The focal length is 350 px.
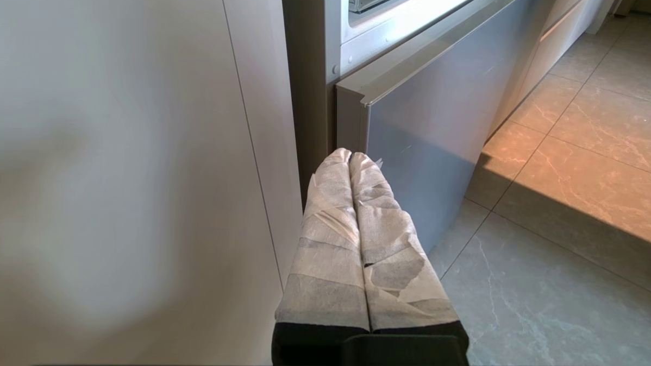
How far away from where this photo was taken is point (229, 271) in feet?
1.468

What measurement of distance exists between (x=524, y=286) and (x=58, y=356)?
3.791ft

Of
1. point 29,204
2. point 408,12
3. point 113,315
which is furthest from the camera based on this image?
point 408,12

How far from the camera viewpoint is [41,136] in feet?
0.696

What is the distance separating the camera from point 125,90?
0.241 meters

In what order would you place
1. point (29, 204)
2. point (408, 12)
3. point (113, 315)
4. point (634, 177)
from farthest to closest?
point (634, 177) > point (408, 12) > point (113, 315) > point (29, 204)

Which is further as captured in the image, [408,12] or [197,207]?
[408,12]

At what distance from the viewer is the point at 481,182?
4.521ft

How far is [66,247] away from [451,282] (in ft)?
3.450

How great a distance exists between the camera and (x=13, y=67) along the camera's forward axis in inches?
7.40

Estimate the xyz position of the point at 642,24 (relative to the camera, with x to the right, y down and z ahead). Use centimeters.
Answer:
(200.9, -100.8, 229.0)

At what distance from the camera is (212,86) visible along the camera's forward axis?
0.978ft

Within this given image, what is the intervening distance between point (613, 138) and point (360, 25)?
5.422ft

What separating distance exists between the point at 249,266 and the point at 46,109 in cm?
32.2

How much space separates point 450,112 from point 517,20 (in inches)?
10.44

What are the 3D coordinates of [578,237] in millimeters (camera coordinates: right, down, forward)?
(851, 184, 1200)

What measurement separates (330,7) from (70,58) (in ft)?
0.757

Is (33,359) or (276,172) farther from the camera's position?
(276,172)

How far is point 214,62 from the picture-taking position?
289 mm

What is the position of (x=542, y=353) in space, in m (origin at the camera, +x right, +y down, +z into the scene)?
(0.578, 0.456, 0.951)

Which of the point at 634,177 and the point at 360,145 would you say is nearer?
the point at 360,145

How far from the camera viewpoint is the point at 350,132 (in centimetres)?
42.1

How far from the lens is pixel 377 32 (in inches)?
17.30
